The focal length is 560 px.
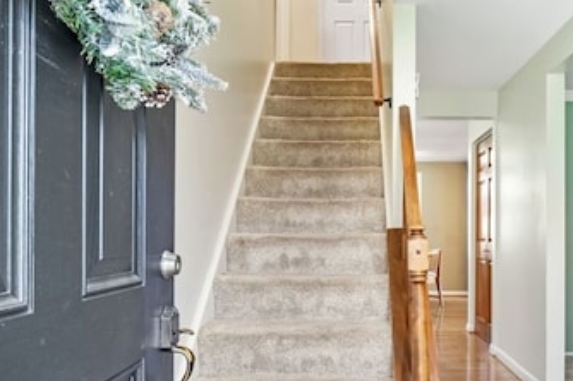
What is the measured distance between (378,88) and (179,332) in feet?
7.73

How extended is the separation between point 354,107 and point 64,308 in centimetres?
344

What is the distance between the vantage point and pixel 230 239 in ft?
9.48

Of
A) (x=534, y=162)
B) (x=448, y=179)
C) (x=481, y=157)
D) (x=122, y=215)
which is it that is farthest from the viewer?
(x=448, y=179)

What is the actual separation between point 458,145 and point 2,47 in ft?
27.4

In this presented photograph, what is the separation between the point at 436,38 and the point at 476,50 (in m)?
0.39

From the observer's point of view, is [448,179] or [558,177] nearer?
[558,177]

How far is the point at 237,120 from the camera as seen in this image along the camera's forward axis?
10.4ft

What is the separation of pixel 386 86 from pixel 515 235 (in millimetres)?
1752

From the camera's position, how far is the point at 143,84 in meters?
0.80

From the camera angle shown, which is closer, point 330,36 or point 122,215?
point 122,215

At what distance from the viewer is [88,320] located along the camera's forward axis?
2.56 ft

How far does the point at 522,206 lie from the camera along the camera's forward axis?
13.5 feet

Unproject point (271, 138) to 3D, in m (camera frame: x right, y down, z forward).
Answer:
(-0.07, -0.33, 3.74)

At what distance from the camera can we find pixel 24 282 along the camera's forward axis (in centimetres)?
65

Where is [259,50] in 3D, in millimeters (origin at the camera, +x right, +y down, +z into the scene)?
(-150, -904, 3847)

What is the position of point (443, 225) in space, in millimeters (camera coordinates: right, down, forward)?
(2885, 639, 9987)

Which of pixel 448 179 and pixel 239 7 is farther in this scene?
pixel 448 179

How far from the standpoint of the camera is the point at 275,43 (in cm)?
459

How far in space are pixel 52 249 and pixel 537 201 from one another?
3.63m

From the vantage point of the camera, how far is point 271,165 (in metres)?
3.53

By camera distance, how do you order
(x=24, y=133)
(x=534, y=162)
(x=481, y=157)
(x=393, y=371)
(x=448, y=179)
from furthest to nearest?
(x=448, y=179)
(x=481, y=157)
(x=534, y=162)
(x=393, y=371)
(x=24, y=133)

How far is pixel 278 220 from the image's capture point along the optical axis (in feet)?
10.1
